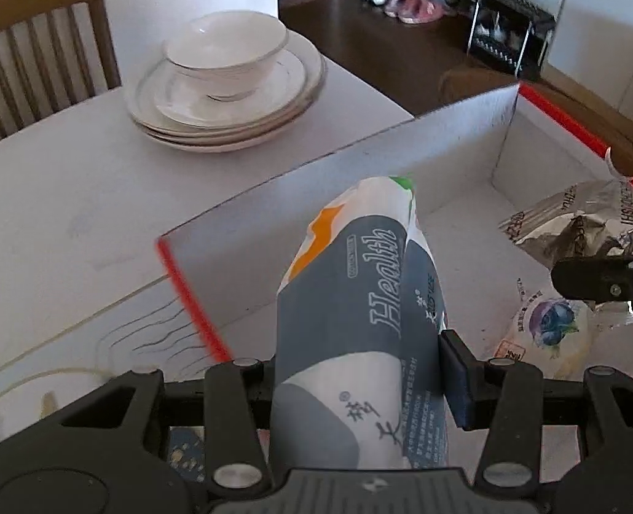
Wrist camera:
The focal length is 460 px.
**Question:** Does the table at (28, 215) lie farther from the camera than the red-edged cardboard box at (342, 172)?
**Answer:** Yep.

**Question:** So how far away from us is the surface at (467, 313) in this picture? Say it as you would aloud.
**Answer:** Three hundred eleven millimetres.

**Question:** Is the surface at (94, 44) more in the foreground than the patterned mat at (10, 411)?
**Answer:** Nope.

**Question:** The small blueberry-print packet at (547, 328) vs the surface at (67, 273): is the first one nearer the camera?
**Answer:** Yep.

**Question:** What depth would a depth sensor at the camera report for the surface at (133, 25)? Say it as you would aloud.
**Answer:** One thousand one millimetres.

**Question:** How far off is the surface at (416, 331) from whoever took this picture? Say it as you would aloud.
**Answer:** One hundred five millimetres.

